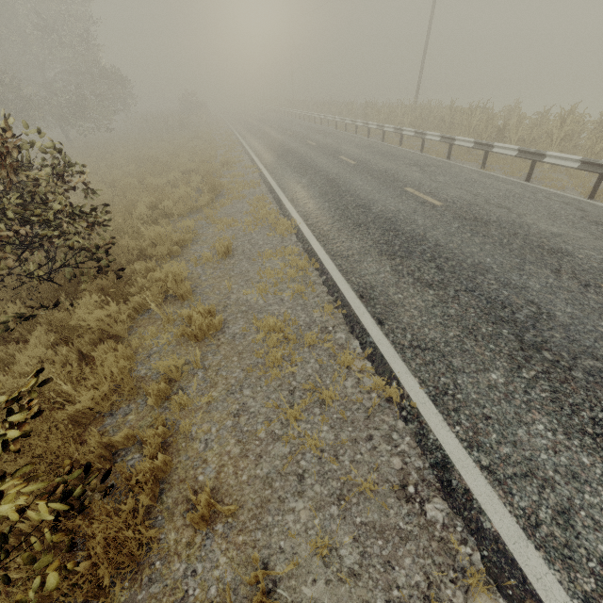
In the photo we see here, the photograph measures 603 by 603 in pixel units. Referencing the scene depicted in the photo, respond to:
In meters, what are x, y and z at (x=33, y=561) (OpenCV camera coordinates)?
(-1.72, 1.66, 1.93)

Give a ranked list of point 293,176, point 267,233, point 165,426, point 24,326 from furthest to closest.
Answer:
point 293,176
point 267,233
point 24,326
point 165,426

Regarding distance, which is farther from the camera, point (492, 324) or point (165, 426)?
point (492, 324)

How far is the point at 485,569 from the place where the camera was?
2234 millimetres

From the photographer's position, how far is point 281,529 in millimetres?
2549

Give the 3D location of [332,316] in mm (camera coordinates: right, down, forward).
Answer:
(487, 232, 4797)

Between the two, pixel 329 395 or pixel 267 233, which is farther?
pixel 267 233

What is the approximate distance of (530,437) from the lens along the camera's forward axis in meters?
2.83

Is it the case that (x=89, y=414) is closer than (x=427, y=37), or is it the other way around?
(x=89, y=414)

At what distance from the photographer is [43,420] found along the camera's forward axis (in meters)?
3.43

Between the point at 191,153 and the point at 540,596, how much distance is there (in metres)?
20.1

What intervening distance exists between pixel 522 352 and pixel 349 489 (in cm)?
264

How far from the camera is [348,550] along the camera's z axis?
2400 millimetres

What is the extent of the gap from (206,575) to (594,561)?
282cm

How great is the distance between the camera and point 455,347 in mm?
3824

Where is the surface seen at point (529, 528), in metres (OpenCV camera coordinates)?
(1.74, 1.73, 2.30)

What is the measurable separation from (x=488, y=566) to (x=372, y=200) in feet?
26.2

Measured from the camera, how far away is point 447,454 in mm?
2818

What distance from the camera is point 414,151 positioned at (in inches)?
570

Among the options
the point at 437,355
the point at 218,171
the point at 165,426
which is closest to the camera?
the point at 165,426
